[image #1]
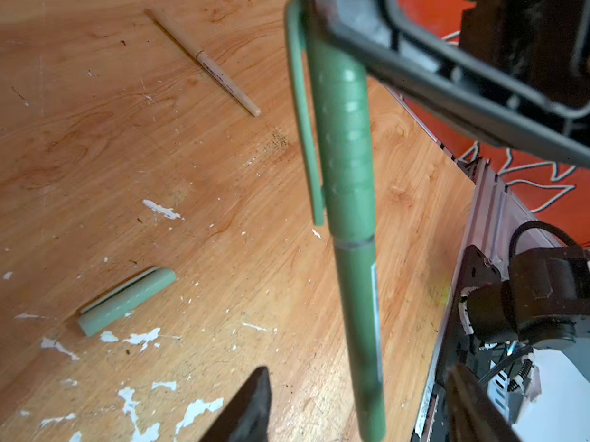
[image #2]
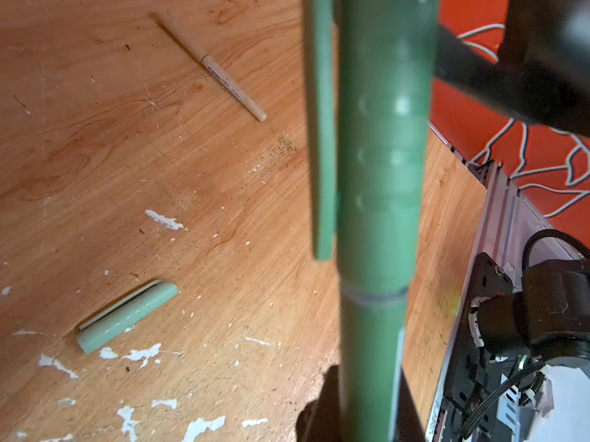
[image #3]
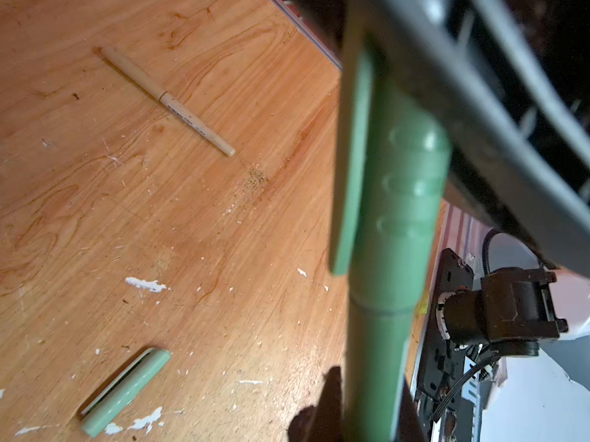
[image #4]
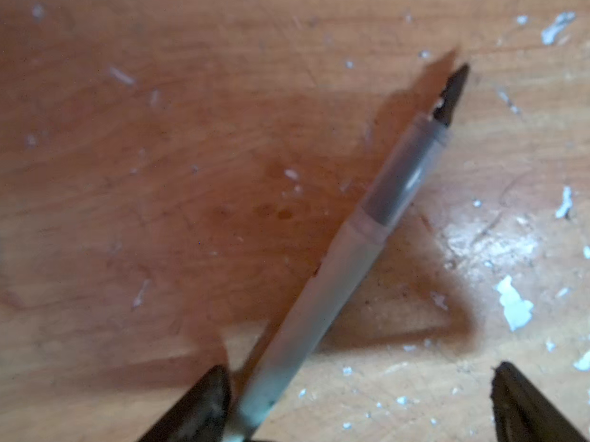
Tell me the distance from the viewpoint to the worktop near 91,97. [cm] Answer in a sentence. The range from the camera to the worktop near 91,97 is 8.1 centimetres.
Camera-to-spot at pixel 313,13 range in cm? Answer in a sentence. The distance from the camera to the spot at pixel 313,13 is 6.9 centimetres.
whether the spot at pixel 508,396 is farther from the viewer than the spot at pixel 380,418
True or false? false
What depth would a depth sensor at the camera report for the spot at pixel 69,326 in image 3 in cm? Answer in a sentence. Measured from the camera, the spot at pixel 69,326 in image 3 is 26.2 centimetres away.
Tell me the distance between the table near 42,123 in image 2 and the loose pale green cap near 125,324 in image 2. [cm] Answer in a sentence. Measured in 3D, the distance from the table near 42,123 in image 2 to the loose pale green cap near 125,324 in image 2 is 15.2 centimetres.
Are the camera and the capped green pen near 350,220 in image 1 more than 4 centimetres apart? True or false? true
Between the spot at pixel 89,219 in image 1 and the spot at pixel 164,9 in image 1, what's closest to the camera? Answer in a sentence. The spot at pixel 89,219 in image 1 and the spot at pixel 164,9 in image 1 differ in depth, and the closer of them is the spot at pixel 89,219 in image 1.
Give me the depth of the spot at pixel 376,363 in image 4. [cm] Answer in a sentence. In camera coordinates, the spot at pixel 376,363 in image 4 has a depth of 10.3 centimetres.
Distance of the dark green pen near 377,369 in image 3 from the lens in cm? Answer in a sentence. Along the camera's viewing axis, the dark green pen near 377,369 in image 3 is 5.8 centimetres out.
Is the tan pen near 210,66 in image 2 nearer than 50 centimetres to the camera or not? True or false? true
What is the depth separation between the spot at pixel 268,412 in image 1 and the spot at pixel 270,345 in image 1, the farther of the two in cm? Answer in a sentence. The additional distance from the camera to the spot at pixel 270,345 in image 1, beyond the spot at pixel 268,412 in image 1, is 17.9 centimetres.
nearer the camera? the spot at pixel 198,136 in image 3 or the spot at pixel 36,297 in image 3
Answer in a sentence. From the camera's viewpoint, the closer of the spot at pixel 198,136 in image 3 and the spot at pixel 36,297 in image 3 is the spot at pixel 36,297 in image 3.
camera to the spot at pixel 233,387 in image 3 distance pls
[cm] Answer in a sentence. The spot at pixel 233,387 in image 3 lies at roughly 29.2 centimetres from the camera.
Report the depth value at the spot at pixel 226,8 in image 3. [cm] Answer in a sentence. The scene depth at the spot at pixel 226,8 in image 3 is 41.0 centimetres.
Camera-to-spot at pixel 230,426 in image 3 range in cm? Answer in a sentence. Measured from the camera, the spot at pixel 230,426 in image 3 is 28.4 centimetres away.
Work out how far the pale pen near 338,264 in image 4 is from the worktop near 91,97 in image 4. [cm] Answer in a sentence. Taking depth into account, the pale pen near 338,264 in image 4 and the worktop near 91,97 in image 4 are 6.8 centimetres apart.
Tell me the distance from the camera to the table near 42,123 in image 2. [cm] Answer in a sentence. The range from the camera to the table near 42,123 in image 2 is 27.0 centimetres.
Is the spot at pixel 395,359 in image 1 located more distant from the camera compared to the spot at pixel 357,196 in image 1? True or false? true
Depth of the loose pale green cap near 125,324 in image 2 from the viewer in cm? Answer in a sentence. The loose pale green cap near 125,324 in image 2 has a depth from the camera of 23.8 centimetres.
